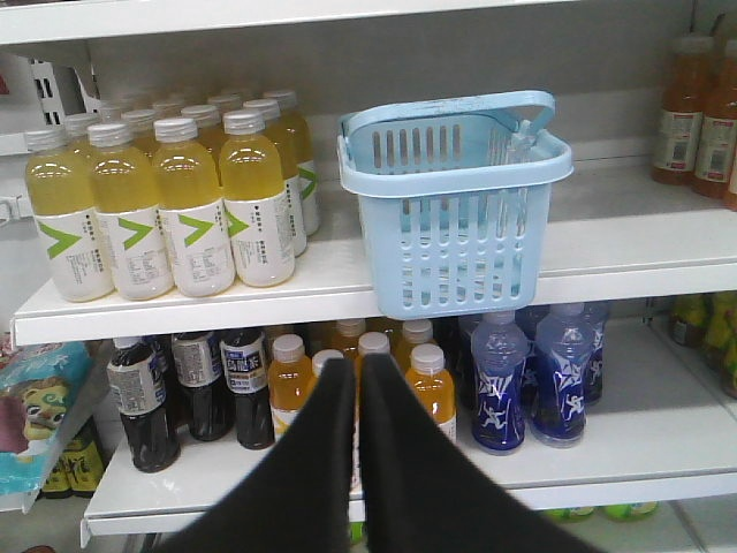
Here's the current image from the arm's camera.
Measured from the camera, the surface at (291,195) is 65 centimetres away.
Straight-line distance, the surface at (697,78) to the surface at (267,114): 58 centimetres.
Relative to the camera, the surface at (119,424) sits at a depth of 109 centimetres.
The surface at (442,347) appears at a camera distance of 88 centimetres.
